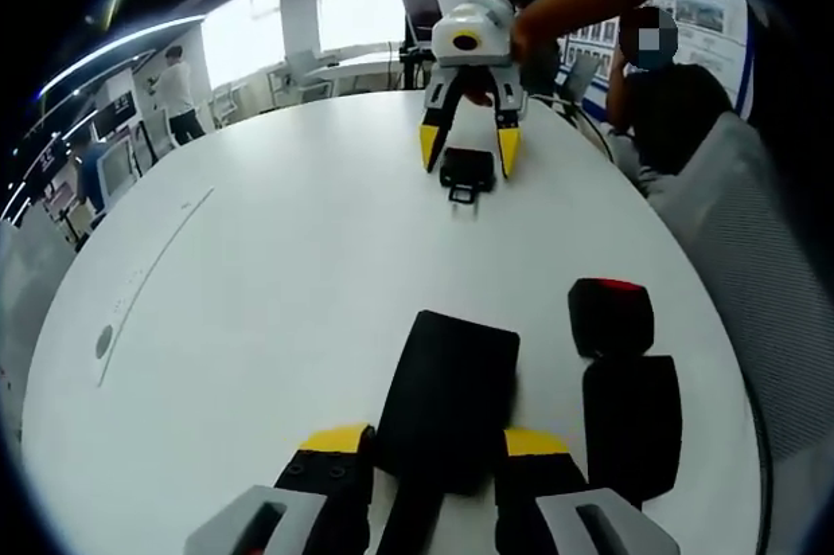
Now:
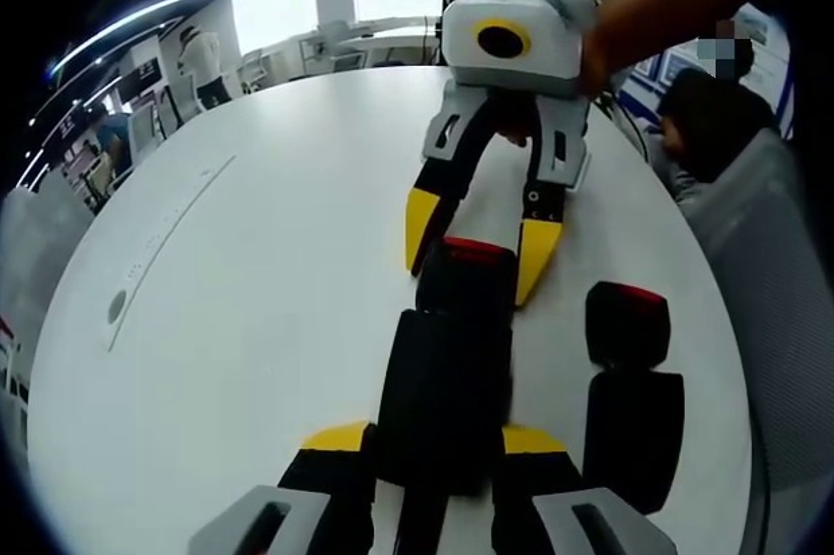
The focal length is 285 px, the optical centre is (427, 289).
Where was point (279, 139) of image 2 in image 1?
[255, 169]
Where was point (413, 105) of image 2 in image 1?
[384, 129]
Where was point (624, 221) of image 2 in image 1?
[598, 221]
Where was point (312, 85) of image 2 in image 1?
[284, 115]
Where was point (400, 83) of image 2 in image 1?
[369, 109]
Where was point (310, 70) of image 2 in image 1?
[278, 102]
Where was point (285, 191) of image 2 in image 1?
[265, 220]
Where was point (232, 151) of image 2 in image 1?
[209, 183]
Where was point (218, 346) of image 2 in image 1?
[210, 375]
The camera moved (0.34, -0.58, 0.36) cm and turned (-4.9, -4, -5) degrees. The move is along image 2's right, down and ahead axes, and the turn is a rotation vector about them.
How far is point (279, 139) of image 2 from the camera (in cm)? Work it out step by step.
Match in image 1: (255, 169)
Lens distortion: too large to triangulate
Depth by eye ≈ 30.5 cm
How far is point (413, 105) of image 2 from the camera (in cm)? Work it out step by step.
Match in image 1: (384, 129)
Lens distortion: too large to triangulate
Depth by eye ≈ 33.7 cm
